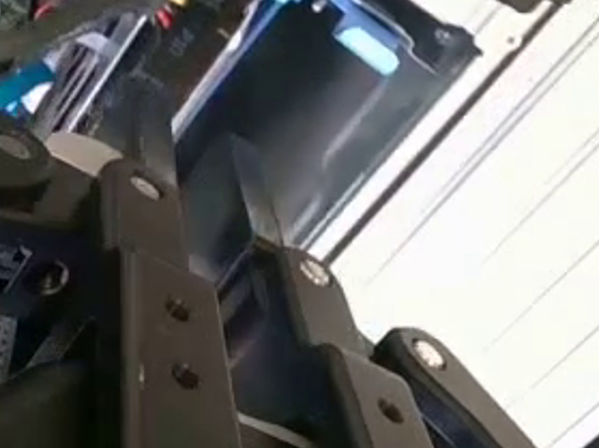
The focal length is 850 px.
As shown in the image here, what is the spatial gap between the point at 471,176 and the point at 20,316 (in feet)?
1.083

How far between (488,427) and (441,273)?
0.329 meters

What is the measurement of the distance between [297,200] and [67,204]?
0.483 feet

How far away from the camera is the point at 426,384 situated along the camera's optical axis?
117 millimetres

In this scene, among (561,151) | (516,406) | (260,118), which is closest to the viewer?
(260,118)

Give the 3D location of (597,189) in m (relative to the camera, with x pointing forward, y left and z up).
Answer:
(0.425, -0.137, 0.017)

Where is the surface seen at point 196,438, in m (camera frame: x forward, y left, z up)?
(0.077, 0.009, -0.019)

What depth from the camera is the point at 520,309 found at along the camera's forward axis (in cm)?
45.6

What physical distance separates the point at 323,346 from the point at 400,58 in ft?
0.378

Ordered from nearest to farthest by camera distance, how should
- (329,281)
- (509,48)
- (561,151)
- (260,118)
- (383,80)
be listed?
1. (329,281)
2. (509,48)
3. (383,80)
4. (260,118)
5. (561,151)

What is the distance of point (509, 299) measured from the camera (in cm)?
45.2

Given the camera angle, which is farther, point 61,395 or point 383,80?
point 383,80

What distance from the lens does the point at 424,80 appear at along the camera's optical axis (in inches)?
8.86

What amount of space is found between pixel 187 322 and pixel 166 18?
0.125 metres

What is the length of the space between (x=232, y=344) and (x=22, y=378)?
46 millimetres

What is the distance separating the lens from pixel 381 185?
22.1 centimetres

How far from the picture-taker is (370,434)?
0.092m

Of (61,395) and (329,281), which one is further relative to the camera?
(329,281)

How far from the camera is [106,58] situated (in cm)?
22.1

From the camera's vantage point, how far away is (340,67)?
0.279 m

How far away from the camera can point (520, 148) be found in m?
0.410

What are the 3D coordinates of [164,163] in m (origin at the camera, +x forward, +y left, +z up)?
(0.132, 0.021, 0.009)

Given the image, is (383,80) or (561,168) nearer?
(383,80)
